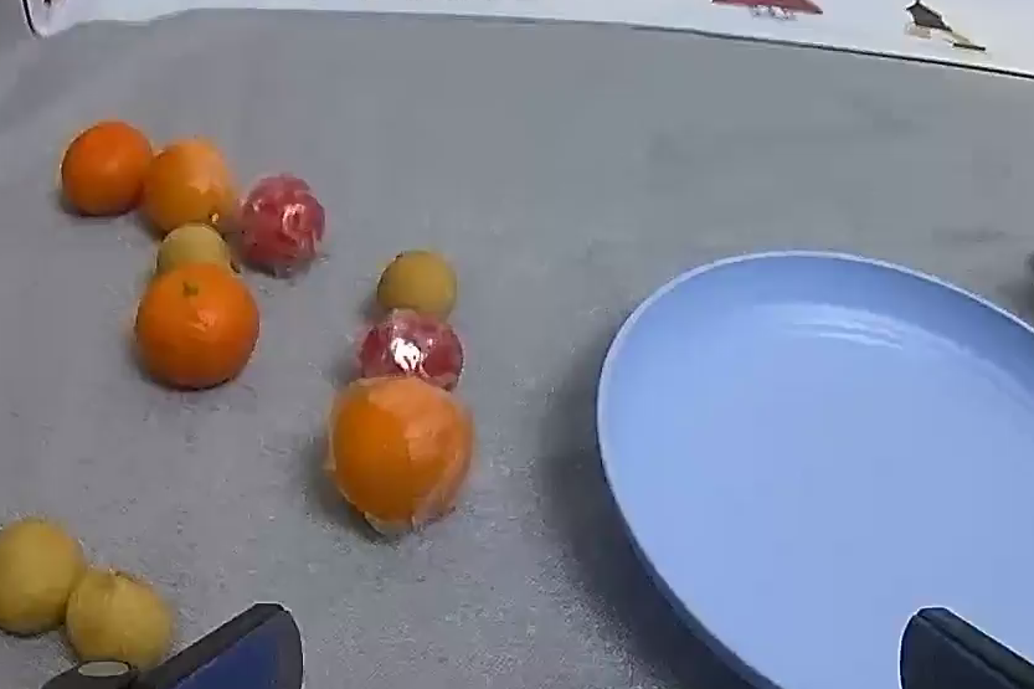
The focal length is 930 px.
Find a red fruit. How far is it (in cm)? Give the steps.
Position in the image: (410, 344)
Endpoints: (362, 339), (464, 355)
Apparent span = sqrt((464 - 362)**2 + (355 - 339)**2) = 103 px
True span ~ 3.1 cm
Distance = focal length * true span / apparent span = 930 * 3.1 / 103 = 28.0 cm
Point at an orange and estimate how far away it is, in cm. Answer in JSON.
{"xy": [196, 328], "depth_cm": 25.0}
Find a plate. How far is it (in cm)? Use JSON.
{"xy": [837, 445], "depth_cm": 29.2}
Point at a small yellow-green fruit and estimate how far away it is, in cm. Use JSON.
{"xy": [30, 562], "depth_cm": 18.8}
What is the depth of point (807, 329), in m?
0.327
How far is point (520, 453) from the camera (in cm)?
27.1
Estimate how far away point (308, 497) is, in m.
0.244
